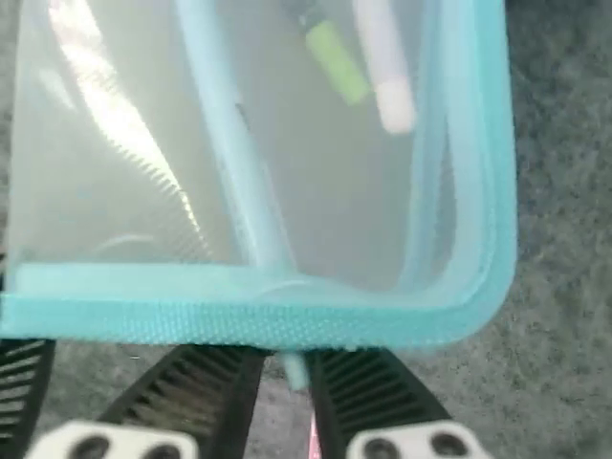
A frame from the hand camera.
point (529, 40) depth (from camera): 17 cm
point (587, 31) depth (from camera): 16 cm
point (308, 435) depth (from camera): 20 cm
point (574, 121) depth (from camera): 17 cm
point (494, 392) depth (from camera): 19 cm
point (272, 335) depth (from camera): 10 cm
